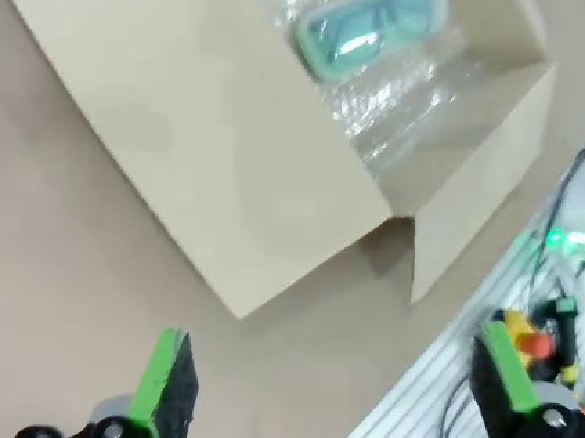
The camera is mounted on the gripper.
| foreground pick, the teal case @ (x=371, y=21) vs point (x=563, y=129) | teal case @ (x=371, y=21) |
| point (x=76, y=340) vs point (x=152, y=17) closest | point (x=152, y=17) |
| depth reading for point (x=138, y=26) (meters) | 0.28 |
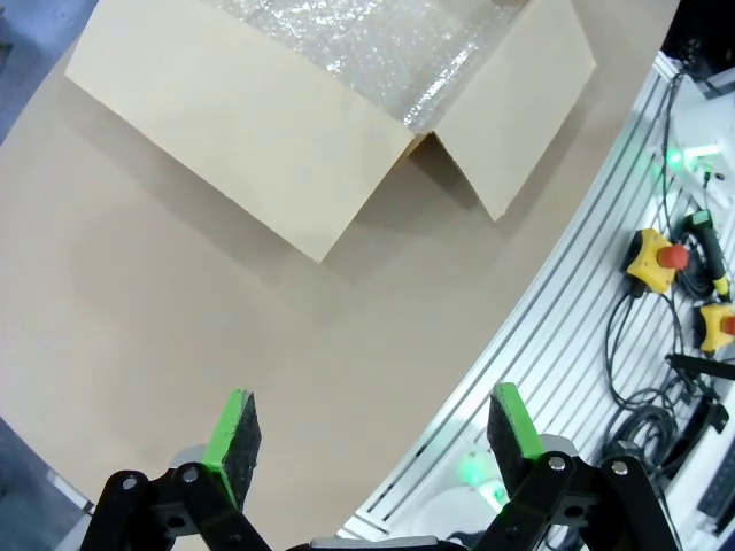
| foreground pick, the box @ (x=265, y=138) vs point (x=605, y=340) | box @ (x=265, y=138) |
| point (x=614, y=426) vs point (x=288, y=484) closest | point (x=288, y=484) |
| depth reading for point (x=570, y=82) (meters) | 0.36 |
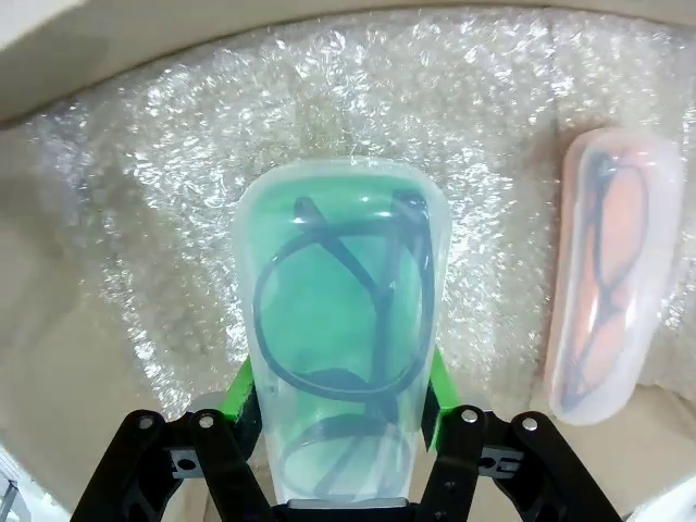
| foreground pick, point (x=343, y=183) vs point (x=107, y=166) | point (x=343, y=183) |
| point (x=209, y=405) vs point (x=129, y=228) closest | point (x=209, y=405) |
| depth reading for the teal case @ (x=338, y=326) (meters) | 0.11 |
